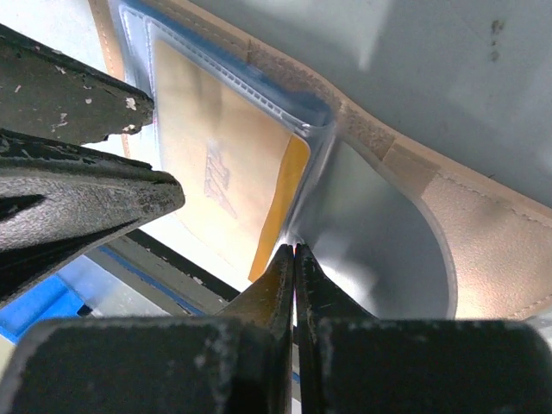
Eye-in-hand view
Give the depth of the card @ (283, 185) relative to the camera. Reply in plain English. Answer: 113 mm.
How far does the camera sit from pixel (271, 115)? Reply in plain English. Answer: About 99 mm.
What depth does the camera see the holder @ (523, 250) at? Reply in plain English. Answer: The holder @ (523, 250) sits about 91 mm away.
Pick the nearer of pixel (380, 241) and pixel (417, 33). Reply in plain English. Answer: It's pixel (417, 33).
